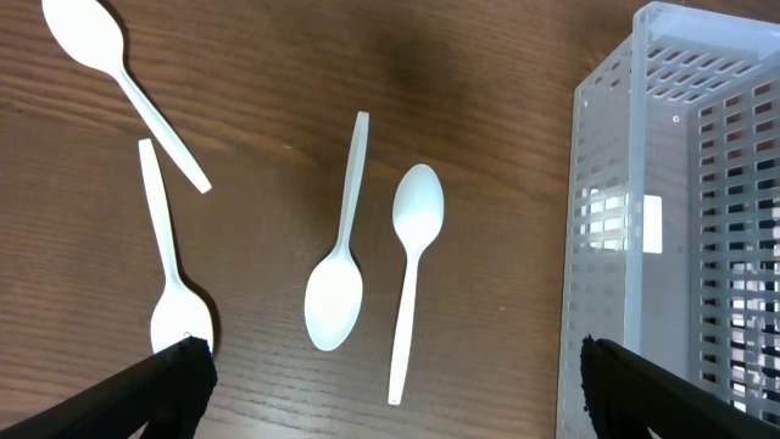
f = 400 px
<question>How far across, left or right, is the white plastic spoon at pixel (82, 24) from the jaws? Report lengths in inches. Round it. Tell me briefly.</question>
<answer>Estimate: 8 inches left.</answer>
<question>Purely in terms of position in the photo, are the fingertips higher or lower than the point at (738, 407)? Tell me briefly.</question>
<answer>In the photo, the fingertips appear higher than the point at (738, 407).</answer>
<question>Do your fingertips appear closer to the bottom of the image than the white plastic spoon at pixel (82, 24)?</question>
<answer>Yes.</answer>
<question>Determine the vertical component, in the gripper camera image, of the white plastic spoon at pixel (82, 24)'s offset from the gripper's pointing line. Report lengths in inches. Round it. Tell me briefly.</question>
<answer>Just 3 inches up.</answer>
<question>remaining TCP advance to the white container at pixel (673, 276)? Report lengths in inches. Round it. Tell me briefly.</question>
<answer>Looks like 7 inches.</answer>
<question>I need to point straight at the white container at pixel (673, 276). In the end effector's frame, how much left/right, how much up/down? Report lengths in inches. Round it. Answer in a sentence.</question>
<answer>It's 9 inches right and 4 inches down in the gripper's frame.</answer>
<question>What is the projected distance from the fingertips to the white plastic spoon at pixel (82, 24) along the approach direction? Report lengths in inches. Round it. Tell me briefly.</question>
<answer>9 inches or so.</answer>
